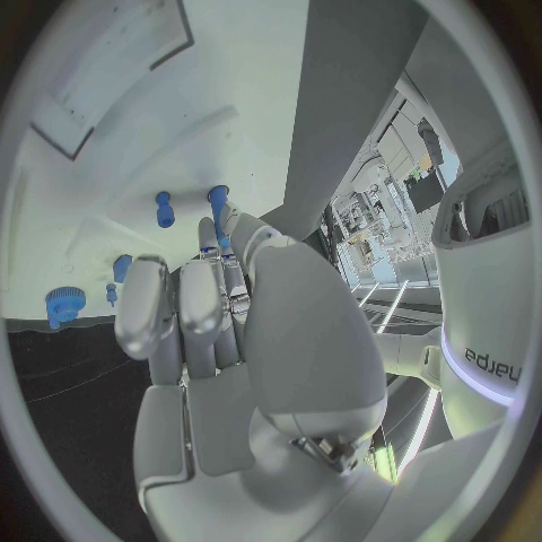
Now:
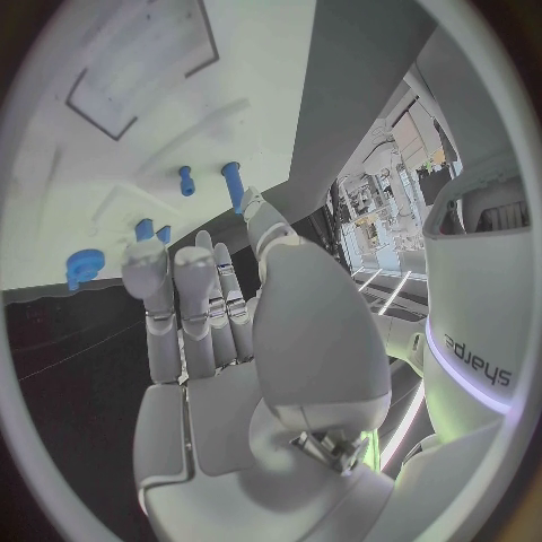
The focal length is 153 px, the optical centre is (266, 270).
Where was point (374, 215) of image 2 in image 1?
[366, 231]
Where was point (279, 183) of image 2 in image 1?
[273, 209]
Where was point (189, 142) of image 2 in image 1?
[165, 162]
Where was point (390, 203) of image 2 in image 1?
[381, 217]
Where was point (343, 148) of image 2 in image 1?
[339, 165]
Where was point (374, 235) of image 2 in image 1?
[368, 251]
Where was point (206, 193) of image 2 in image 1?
[188, 224]
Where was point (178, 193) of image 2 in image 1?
[155, 224]
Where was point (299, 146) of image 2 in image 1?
[294, 164]
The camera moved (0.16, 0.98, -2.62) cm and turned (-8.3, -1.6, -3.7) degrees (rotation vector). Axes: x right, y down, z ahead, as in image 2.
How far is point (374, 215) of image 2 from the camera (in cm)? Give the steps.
In image 1: (366, 231)
Lens distortion: too large to triangulate
Estimated depth ≈ 270.5 cm
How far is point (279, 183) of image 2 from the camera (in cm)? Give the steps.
In image 1: (273, 209)
Lens distortion: too large to triangulate
Estimated depth ≈ 25.2 cm
